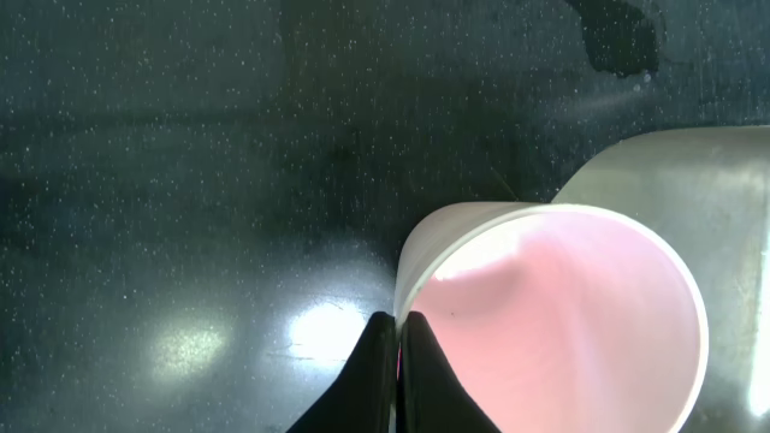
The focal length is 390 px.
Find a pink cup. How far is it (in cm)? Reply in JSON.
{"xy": [555, 294], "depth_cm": 12.9}
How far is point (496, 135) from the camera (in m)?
0.173
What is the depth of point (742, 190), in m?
0.200
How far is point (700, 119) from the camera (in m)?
0.188
